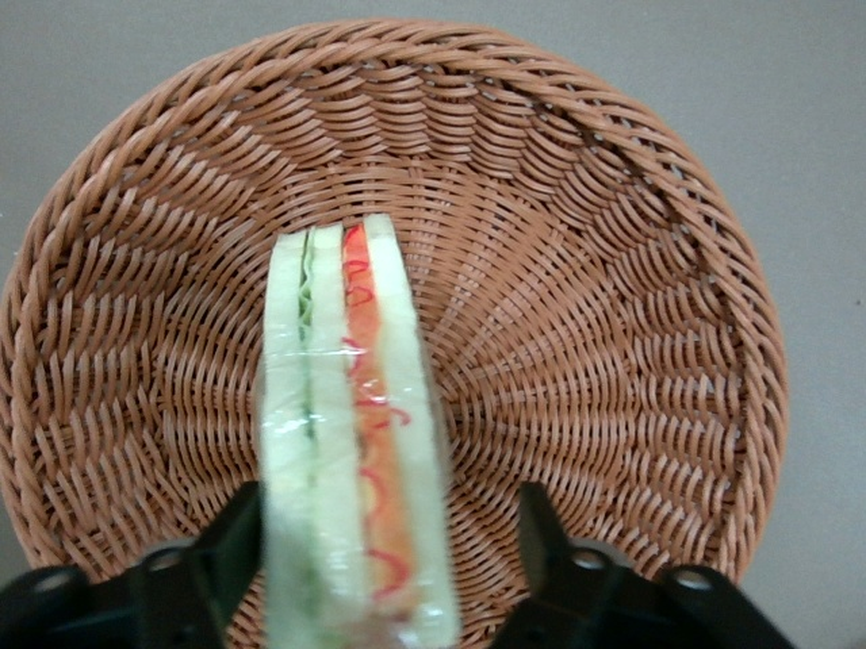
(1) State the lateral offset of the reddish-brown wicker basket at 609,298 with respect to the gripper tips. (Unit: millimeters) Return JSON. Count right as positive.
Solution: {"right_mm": 88}
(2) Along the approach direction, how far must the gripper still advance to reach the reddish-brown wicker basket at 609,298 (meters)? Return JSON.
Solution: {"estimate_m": 0.076}
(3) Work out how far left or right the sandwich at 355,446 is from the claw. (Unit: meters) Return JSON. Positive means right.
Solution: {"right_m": -0.012}
